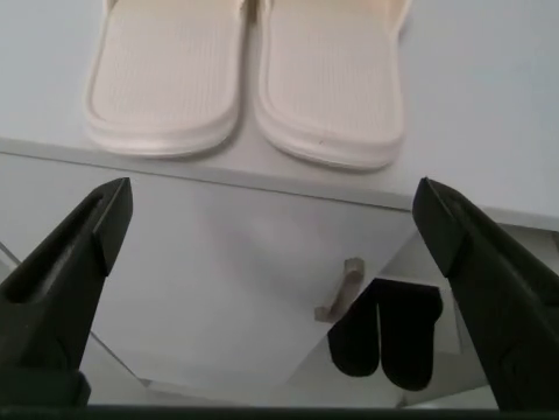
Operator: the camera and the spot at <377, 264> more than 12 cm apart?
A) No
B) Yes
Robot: B)
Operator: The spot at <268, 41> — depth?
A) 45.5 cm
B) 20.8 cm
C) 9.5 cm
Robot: B)
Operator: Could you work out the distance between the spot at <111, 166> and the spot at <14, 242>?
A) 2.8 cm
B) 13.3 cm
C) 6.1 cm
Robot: B)
